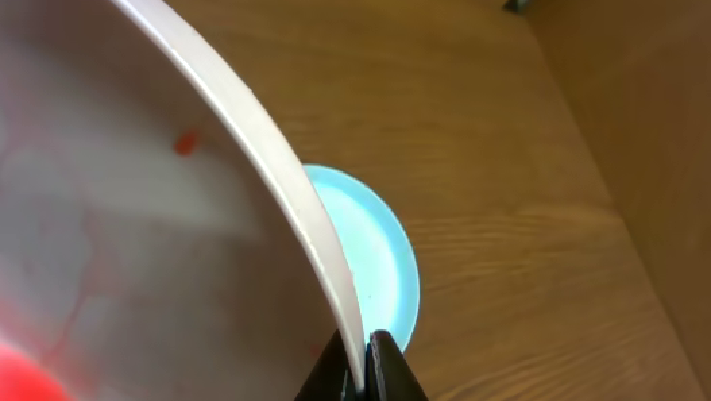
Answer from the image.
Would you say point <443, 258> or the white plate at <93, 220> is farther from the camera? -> point <443, 258>
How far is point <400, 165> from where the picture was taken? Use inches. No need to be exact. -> about 20 in
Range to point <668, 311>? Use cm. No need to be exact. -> about 71 cm
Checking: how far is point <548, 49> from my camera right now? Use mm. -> about 836 mm
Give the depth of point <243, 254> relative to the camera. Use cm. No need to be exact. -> about 11 cm
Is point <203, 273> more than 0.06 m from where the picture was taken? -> yep
